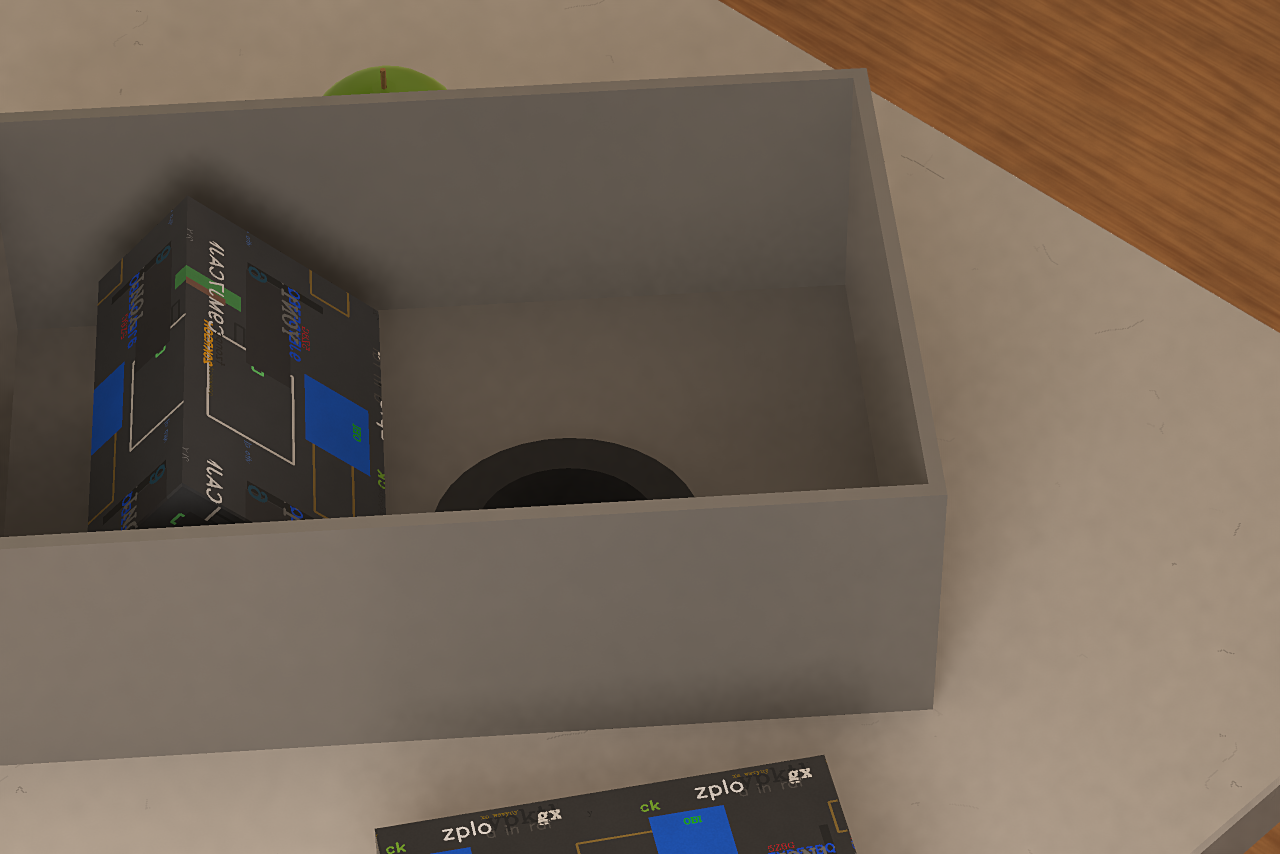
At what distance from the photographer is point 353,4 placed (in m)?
1.846

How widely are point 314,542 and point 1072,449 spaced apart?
36.6 centimetres

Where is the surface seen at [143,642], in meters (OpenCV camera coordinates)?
(-0.190, 0.082, 1.448)

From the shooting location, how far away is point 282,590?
143.4 centimetres

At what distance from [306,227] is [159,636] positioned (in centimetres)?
26.1

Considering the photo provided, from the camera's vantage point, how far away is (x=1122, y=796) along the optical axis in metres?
1.474

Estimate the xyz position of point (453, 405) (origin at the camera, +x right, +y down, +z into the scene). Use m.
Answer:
(-0.080, -0.009, 1.634)

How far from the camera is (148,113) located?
159.5 centimetres

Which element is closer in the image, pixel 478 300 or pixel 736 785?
pixel 736 785

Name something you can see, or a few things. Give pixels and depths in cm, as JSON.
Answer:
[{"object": "box", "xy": [230, 386], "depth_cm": 149.9}]

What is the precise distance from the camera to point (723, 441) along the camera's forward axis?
161.6 cm

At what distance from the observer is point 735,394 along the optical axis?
1638mm

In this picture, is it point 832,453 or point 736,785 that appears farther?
point 832,453

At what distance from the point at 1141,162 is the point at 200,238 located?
1609 millimetres

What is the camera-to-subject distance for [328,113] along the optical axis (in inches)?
63.02

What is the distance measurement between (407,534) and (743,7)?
1.826 meters

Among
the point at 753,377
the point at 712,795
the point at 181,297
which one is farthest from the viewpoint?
the point at 753,377

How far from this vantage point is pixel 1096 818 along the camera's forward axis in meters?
1.466
